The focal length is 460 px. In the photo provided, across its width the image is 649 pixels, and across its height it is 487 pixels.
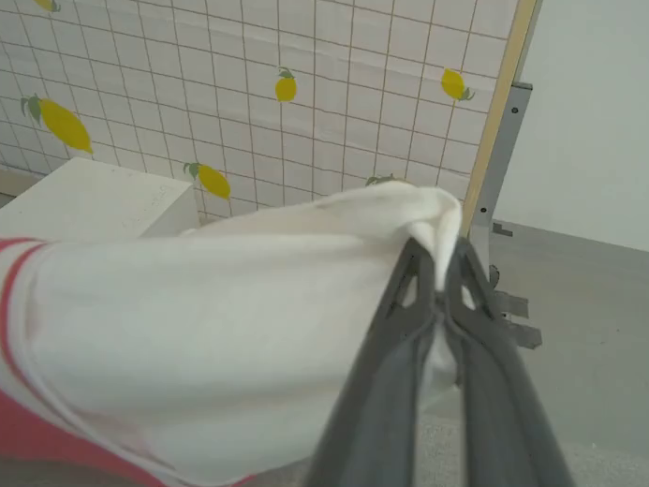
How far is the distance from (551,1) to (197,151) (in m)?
0.609

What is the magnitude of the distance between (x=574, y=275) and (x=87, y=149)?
956 mm

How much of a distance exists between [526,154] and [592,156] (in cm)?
11.9

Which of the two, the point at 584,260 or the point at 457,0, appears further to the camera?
the point at 584,260

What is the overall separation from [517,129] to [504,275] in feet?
1.009

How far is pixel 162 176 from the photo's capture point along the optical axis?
85.8 centimetres

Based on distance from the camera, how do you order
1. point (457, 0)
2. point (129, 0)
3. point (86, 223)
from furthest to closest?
1. point (86, 223)
2. point (129, 0)
3. point (457, 0)

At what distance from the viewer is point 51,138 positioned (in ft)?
2.881

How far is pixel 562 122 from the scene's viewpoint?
0.737m

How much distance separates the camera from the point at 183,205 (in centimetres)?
83.9

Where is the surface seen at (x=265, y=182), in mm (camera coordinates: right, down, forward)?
(-93, -102, 794)

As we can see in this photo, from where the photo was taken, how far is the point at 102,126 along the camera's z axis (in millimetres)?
824

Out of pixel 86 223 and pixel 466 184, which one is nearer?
pixel 466 184

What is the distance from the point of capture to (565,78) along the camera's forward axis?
2.257ft

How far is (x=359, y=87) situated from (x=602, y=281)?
66.9 cm

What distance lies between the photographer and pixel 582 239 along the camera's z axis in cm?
88.0

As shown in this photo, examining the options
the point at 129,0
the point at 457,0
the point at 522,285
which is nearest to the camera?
the point at 457,0

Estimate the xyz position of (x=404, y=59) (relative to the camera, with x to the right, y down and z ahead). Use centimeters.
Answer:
(10.3, -24.2, 58.5)

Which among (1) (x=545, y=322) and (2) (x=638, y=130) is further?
(1) (x=545, y=322)

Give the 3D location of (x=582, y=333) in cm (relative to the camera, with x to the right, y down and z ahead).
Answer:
(47.7, 17.2, 79.8)

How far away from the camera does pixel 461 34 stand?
21.29 inches

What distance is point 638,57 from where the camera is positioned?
2.065 feet

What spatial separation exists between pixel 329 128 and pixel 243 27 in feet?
0.577
